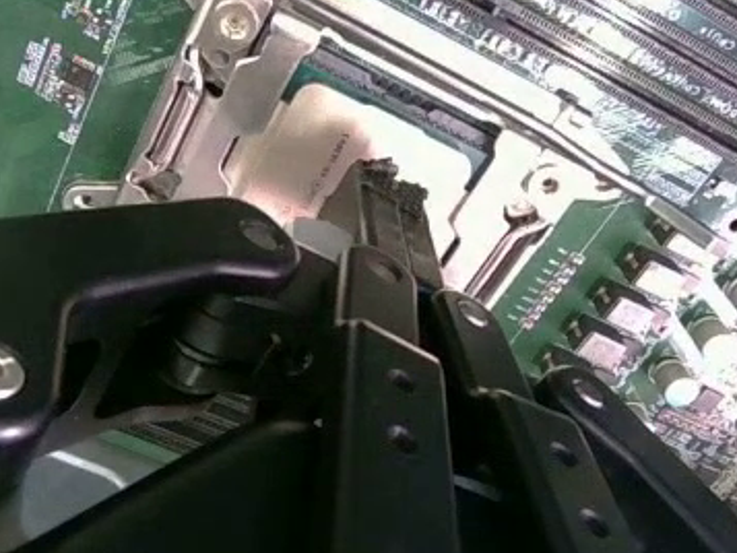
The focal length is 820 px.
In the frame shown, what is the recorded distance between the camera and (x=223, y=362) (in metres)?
0.11

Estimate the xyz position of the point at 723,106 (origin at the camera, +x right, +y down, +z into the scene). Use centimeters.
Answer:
(6.9, -3.3, 16.4)

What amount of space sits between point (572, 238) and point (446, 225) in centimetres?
2.8

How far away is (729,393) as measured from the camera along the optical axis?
0.20 meters

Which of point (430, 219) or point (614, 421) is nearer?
point (614, 421)

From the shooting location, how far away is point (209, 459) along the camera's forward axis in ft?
0.27

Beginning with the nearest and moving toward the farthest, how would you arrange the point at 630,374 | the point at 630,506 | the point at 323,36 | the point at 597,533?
the point at 597,533, the point at 630,506, the point at 323,36, the point at 630,374

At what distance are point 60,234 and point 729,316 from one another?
0.507ft

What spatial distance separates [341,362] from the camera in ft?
0.31

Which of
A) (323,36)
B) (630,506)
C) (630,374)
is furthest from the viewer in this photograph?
(630,374)

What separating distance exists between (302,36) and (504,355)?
2.71 inches

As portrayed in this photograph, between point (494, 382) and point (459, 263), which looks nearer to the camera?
point (494, 382)

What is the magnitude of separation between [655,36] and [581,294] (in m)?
0.06

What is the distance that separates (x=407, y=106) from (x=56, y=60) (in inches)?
2.71

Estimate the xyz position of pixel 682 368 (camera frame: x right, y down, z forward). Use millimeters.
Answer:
(73, 21, 195)

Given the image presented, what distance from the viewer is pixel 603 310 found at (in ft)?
0.60

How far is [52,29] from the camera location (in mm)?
151

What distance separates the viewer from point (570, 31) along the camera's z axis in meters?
0.15

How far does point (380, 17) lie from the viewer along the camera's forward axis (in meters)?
0.15

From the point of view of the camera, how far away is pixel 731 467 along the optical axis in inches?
8.60

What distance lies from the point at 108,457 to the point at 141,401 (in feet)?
0.38

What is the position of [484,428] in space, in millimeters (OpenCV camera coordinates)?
(14, 19, 104)

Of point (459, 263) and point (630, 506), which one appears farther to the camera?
point (459, 263)
